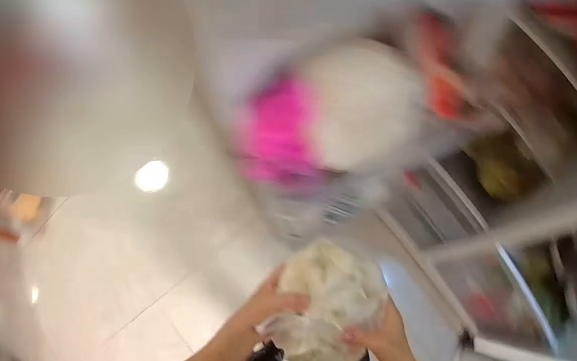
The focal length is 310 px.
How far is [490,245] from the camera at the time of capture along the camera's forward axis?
0.79 meters

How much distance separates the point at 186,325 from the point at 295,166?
1.17 meters

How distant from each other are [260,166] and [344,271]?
186 mm

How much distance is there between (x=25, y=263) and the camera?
1.17 metres

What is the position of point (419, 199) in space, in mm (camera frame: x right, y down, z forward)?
(388, 52, 863)

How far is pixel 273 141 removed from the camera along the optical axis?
10.82 inches

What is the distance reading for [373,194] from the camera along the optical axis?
52.4cm

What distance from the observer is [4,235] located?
1124mm

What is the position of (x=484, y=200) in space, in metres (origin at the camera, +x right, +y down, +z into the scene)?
(0.515, 0.042, 0.697)

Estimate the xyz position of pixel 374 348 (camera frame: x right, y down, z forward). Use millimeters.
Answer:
(117, 211, 347)

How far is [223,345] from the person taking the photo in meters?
0.34

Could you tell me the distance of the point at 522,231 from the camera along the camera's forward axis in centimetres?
72.4

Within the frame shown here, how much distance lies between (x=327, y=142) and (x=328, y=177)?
0.04 meters

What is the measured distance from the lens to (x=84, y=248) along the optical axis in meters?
1.20

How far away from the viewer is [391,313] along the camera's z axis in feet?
1.26

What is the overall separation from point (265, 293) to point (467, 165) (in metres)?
0.64

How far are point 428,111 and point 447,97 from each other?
0.03 m
